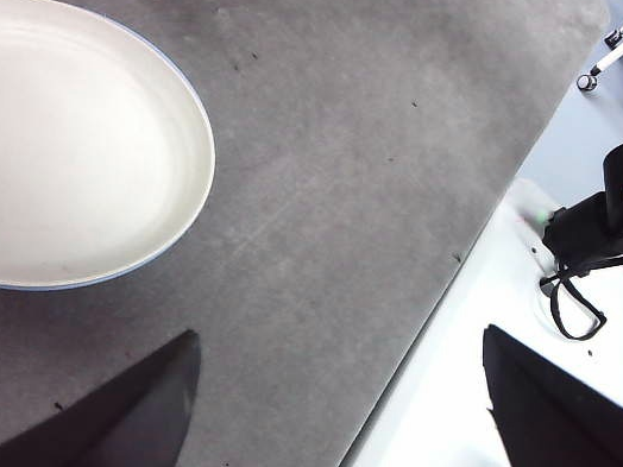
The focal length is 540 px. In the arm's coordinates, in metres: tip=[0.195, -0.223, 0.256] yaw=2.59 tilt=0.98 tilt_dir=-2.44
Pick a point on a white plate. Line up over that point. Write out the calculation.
White plate: at (62, 142)
Going straight down, the gripper lands at: (174, 465)
Gap right in the image ≈ -0.099 m
Gap up in the image ≈ 0.173 m
Image right, in the arm's axes = (cos(yaw), sin(yaw)) = (cos(2.59), sin(2.59)) = (-0.852, 0.524)
Image up, in the arm's axes = (-sin(yaw), cos(yaw)) = (-0.524, -0.852)
Move = gap right × image right + gap up × image up = -0.099 × (-0.852, 0.524) + 0.173 × (-0.524, -0.852) = (-0.006, -0.199) m
Goal = tip + move = (0.195, -0.223) + (-0.006, -0.199) = (0.189, -0.422) m
Distance to move = √((-0.006)² + (-0.199)²) = 0.199 m
Lined up before the move (within 0.02 m)? 0.199 ≥ 0.02, so no
